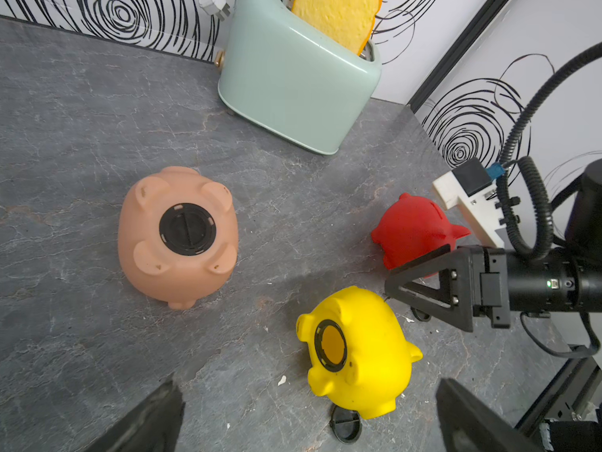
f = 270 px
- Were the wrist camera rolled upside down about its lens axis, would the pale pink piggy bank located at (177, 235) show up to the right or left of the red piggy bank located at (411, 229)?
- Right.
- Starting your eye at the pale pink piggy bank located at (177, 235) in the image and moving it to the red piggy bank located at (411, 229), does your gaze move right or left?
- Right.
- In a depth map coloured red for near and blue for far, would the pale pink piggy bank located at (177, 235) be bluer than the red piggy bank located at (411, 229)?
- No.
- If you crop this photo a little at a time from the top edge, which of the pale pink piggy bank located at (177, 235) or the loose black cap located at (346, 425) gets cut off first?
- The pale pink piggy bank.
